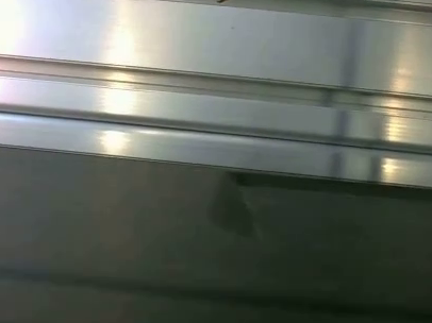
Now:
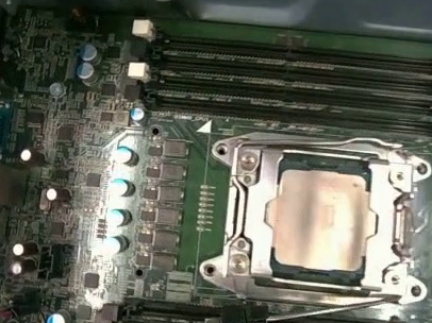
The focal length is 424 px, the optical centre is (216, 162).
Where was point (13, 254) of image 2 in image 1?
out of view
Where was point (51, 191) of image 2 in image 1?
out of view
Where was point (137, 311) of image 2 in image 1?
out of view
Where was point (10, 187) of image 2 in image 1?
out of view
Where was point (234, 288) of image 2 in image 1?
out of view
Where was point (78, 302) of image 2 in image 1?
out of view
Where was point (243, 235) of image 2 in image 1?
out of view
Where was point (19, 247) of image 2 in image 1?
out of view
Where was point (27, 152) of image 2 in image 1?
out of view
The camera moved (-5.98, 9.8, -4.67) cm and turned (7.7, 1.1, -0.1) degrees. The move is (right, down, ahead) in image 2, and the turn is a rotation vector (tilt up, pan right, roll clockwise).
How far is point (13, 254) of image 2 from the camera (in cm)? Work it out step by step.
Match in image 1: out of view, so can't triangulate
Depth ~ 19.0 cm
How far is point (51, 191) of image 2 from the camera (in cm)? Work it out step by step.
Match in image 1: out of view, so can't triangulate
Depth ~ 18.6 cm
